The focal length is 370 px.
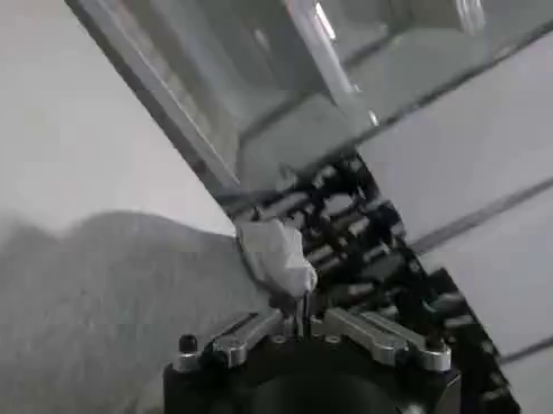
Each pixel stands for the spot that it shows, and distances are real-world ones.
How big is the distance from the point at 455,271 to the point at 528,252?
0.420m

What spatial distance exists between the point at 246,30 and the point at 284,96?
0.236m

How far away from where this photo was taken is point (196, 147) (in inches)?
36.23

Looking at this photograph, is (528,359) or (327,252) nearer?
(327,252)

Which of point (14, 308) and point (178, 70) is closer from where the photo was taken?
point (14, 308)

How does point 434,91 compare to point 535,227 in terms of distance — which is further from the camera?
point 535,227

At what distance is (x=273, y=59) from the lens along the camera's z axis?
120.0 cm

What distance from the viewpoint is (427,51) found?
101.3 centimetres

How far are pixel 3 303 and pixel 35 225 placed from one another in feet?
0.216

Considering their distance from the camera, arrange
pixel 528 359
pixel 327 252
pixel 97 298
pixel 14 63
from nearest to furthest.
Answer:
pixel 97 298, pixel 14 63, pixel 327 252, pixel 528 359

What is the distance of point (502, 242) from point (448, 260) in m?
0.304

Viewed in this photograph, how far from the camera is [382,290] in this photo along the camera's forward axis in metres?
1.475

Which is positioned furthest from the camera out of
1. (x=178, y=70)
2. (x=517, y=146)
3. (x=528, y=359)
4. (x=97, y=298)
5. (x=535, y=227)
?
(x=528, y=359)

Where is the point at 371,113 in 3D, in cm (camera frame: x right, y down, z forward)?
(23.0, -22.8, 90.4)

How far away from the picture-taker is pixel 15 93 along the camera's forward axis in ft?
1.030

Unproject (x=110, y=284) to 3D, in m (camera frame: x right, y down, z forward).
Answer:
(-0.136, 0.064, 0.304)

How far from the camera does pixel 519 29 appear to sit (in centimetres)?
83.0

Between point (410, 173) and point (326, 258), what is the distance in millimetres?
683

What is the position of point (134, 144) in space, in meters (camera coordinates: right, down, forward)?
(-0.175, -0.077, 0.460)

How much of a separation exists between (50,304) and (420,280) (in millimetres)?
1376

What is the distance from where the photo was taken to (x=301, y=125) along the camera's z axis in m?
1.077

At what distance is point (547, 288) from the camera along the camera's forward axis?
222.9cm

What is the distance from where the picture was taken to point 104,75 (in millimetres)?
476
